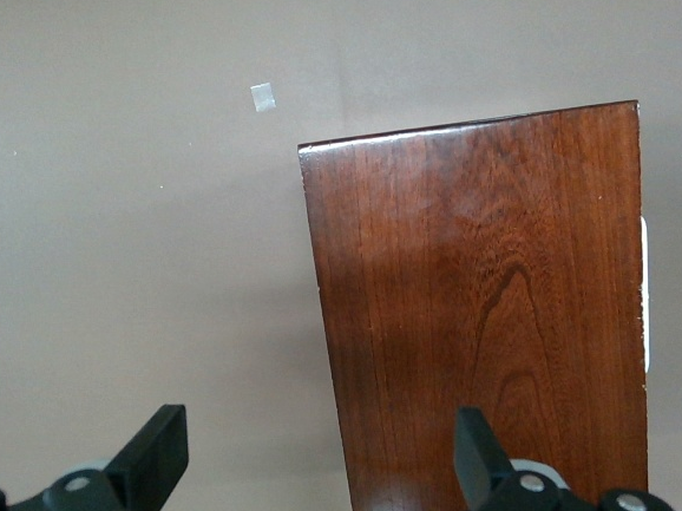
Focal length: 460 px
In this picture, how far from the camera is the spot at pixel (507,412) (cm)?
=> about 37.6 centimetres
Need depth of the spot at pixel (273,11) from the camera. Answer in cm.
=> about 52.2 centimetres
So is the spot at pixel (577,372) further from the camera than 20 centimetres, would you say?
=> yes
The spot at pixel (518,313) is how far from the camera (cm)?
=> about 36.0 centimetres
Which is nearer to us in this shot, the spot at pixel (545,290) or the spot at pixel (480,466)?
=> the spot at pixel (480,466)
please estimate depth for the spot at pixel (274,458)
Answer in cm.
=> about 62.1 centimetres
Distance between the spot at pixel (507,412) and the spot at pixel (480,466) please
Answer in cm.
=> about 28.8 centimetres
